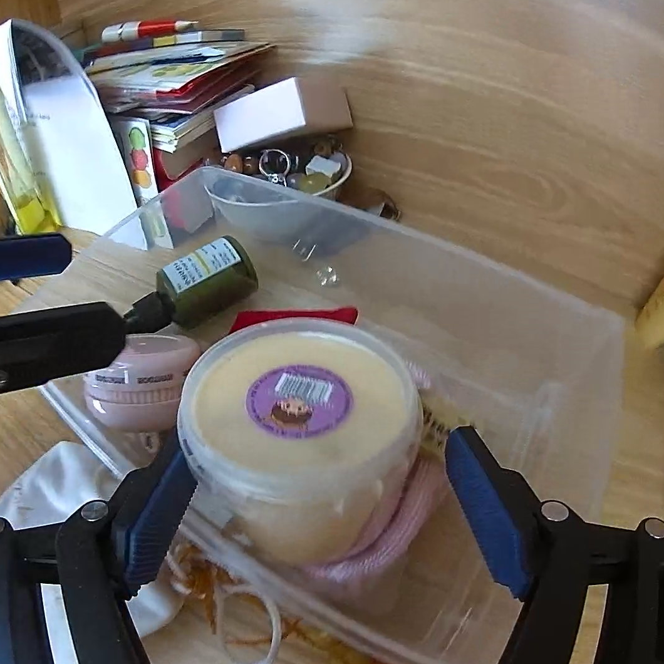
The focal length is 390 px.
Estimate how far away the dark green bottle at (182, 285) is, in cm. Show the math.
True size ≈ 3.9 cm
Edges: (170, 263), (204, 321)
Size in the image = √((204 - 170)² + (321 - 263)²) = 67 px
Distance = focal length · true size / size in the image = 390 · 3.9 / 67 = 22.7 cm
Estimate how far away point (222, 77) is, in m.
0.215
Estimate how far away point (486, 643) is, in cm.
12.3
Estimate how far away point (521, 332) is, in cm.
17.9
